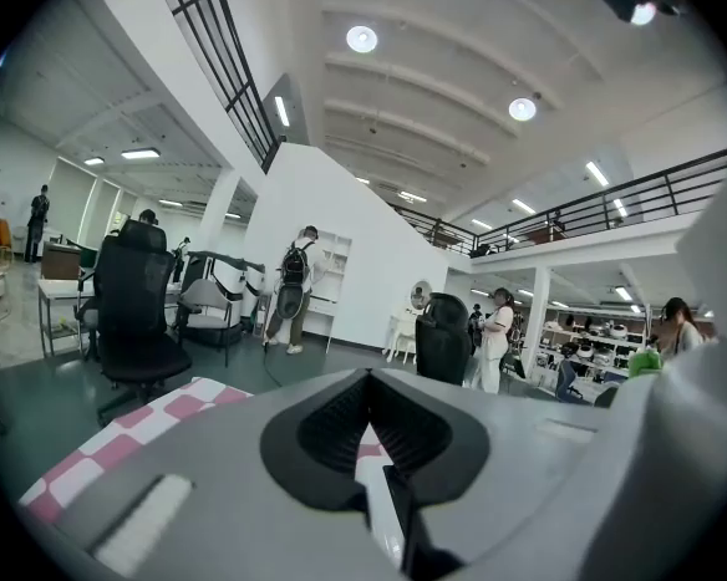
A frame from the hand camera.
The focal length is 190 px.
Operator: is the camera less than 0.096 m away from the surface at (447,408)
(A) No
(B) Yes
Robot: (B)
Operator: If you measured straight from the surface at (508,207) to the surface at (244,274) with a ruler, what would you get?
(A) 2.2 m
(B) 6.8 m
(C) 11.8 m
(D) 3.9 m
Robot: (B)
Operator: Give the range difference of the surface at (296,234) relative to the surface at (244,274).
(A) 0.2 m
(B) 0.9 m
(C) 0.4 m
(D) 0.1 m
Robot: (B)
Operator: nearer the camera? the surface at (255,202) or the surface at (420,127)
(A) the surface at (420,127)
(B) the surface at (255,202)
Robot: (B)
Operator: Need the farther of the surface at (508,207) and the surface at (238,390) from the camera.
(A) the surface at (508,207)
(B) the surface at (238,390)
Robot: (A)
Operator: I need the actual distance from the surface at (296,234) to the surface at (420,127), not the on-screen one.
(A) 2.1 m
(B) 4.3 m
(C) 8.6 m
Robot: (B)
